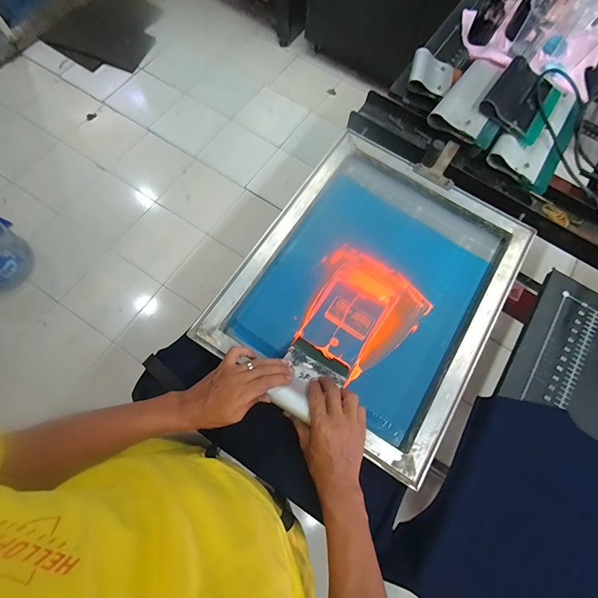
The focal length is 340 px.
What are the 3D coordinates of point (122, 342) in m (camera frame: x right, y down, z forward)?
(-0.702, 0.172, 1.356)

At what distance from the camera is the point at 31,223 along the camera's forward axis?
5.036 ft

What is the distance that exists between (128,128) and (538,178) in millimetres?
1733

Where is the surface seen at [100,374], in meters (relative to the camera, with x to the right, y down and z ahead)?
(-0.782, 0.298, 1.342)

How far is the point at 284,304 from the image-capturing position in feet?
1.96

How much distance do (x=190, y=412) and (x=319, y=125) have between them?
5.438 ft

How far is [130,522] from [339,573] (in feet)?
0.82

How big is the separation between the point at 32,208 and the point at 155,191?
1.781ft

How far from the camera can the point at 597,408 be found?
22.31 inches

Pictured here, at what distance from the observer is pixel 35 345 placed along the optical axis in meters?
1.34

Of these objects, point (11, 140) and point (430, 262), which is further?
point (11, 140)

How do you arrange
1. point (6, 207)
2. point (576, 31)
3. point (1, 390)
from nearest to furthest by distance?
point (576, 31), point (1, 390), point (6, 207)

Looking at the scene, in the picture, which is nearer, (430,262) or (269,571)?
(269,571)

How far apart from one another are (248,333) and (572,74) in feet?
3.08

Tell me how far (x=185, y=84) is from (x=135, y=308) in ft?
4.08

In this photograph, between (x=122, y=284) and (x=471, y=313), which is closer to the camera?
(x=471, y=313)

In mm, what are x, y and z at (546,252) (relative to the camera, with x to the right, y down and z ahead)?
(1098, -207, 1512)

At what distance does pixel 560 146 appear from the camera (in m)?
0.72

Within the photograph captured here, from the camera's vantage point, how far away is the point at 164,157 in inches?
64.36

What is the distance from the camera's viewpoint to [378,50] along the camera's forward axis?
5.343 ft

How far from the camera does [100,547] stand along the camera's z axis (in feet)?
0.73

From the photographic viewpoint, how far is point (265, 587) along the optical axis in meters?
0.27

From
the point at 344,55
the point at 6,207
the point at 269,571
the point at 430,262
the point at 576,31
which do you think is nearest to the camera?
the point at 269,571
